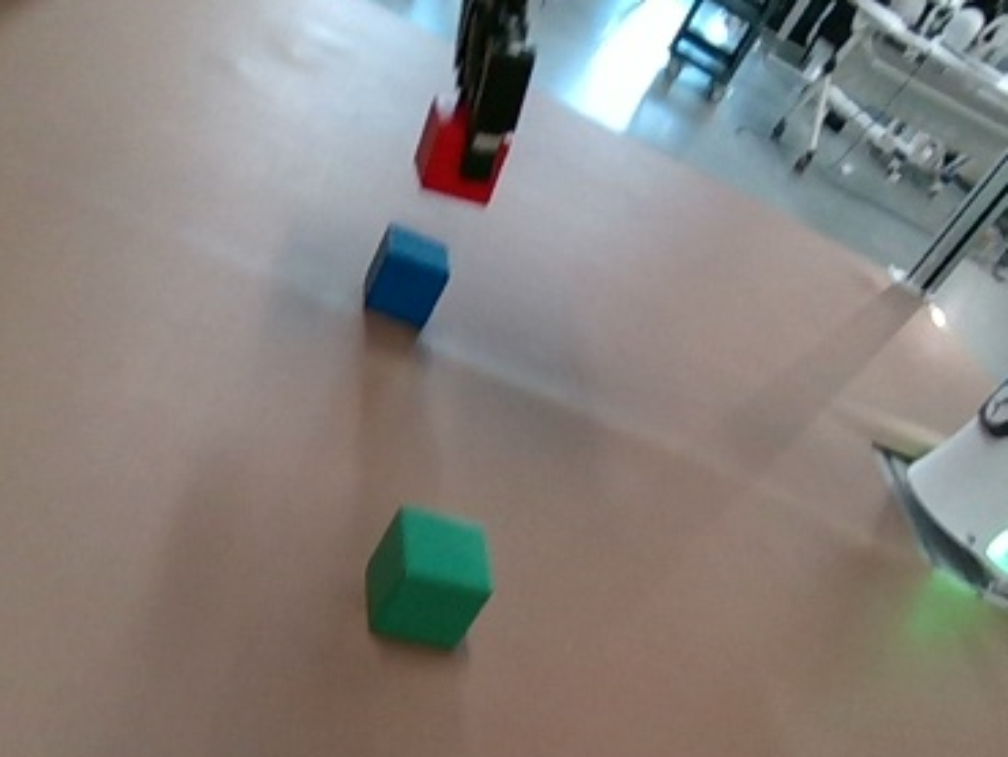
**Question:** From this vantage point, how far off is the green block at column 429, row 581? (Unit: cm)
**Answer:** I'd estimate 53.2 cm.

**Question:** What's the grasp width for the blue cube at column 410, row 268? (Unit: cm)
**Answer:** Just about 5.3 cm.

